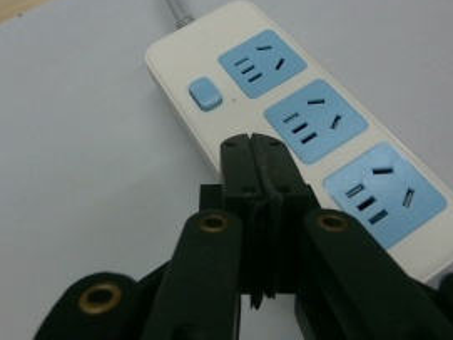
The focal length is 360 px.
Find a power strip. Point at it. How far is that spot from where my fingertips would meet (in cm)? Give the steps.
Where the fingertips would meet: pixel (251, 163), depth ≈ 11.4 cm
Power strip: pixel (243, 84), depth ≈ 17.7 cm
Forward = object depth - fingertip depth = 17.7 - 11.4 = 6.3 cm
Right of the fingertips ≈ 0.1 cm
Down from the fingertips ≈ -3.4 cm
Straight-line distance = √(forward² + right² + down²) = √(6.3² + 0.1² + (-3.4)²) = 7.2 cm
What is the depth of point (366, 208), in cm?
13.9
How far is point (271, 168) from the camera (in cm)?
9.3
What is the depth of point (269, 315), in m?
0.154
